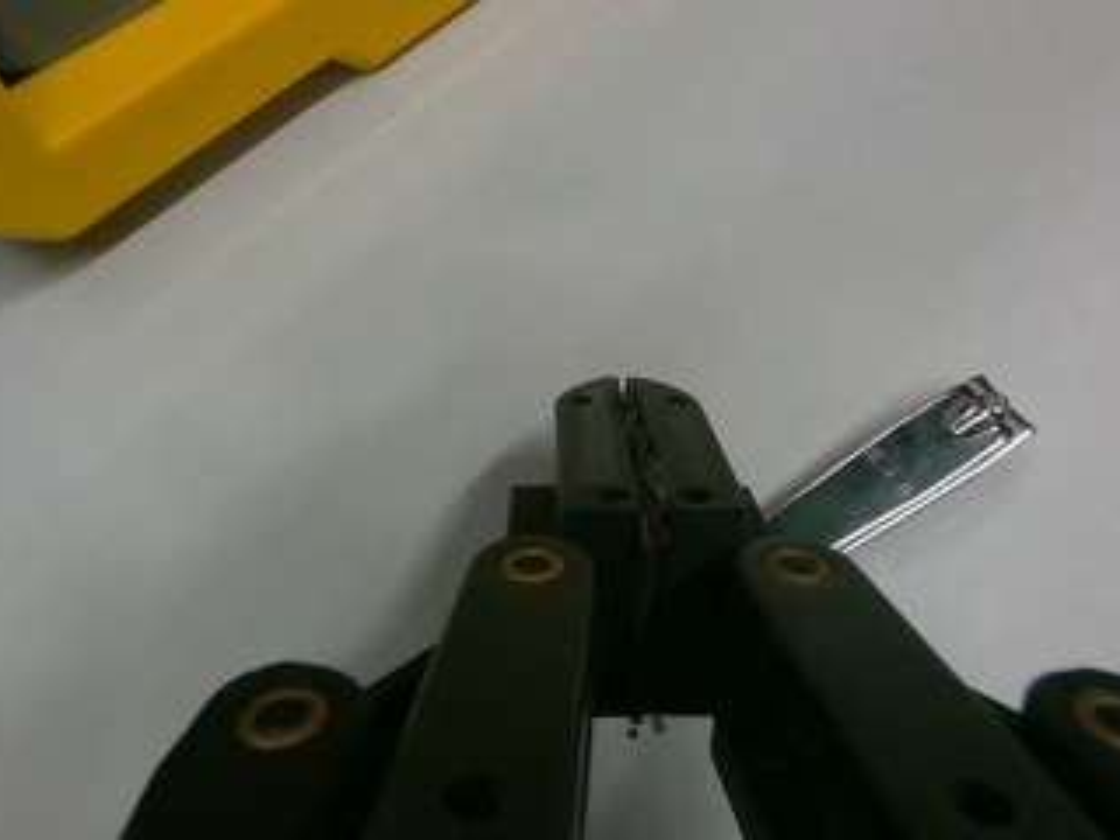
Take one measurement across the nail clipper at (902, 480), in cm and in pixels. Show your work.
Actual size ≈ 1.2 cm
Endpoints: (876, 438), (920, 509)
Size in pixels = sqrt((920 - 876)^2 + (509 - 438)^2) = 84 px
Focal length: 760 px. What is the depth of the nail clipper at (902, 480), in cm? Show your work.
Distance from the camera = focal length * actual size / size in pixels = 760 * 1.2 / 84 = 10.9 cm
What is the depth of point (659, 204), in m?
0.140
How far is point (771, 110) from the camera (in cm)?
15.2
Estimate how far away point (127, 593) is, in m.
0.105
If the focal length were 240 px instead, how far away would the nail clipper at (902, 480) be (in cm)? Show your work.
Distance from the camera = focal length * actual size / size in pixels = 240 * 1.2 / 84 = 3.4 cm
